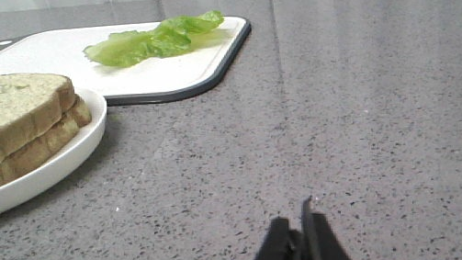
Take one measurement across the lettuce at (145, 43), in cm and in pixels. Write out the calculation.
Physical size: about 14.0 cm
Edge pixels: (89, 59), (220, 24)
Size in the image = sqrt((220 - 89)^2 + (59 - 24)^2) = 136 px
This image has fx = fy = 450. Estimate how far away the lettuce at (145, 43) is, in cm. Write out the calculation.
Depth = focal length * physical size / size in the image = 450 * 14.0 / 136 = 46.3 cm
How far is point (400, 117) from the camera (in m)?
0.324
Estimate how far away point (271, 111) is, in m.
0.353
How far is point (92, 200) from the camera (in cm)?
27.2
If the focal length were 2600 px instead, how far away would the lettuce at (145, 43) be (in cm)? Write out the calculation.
Depth = focal length * physical size / size in the image = 2600 * 14.0 / 136 = 267.6 cm
